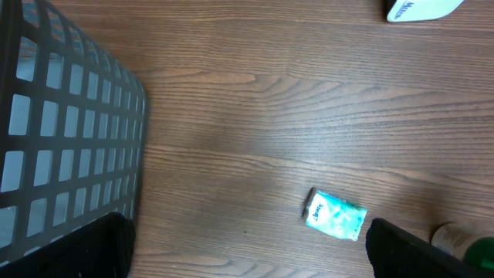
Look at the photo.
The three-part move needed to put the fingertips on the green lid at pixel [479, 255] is 25.4cm right, 16.1cm down and 11.9cm forward.
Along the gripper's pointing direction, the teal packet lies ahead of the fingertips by 19.1cm.
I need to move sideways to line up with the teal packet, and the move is 11.9cm right.
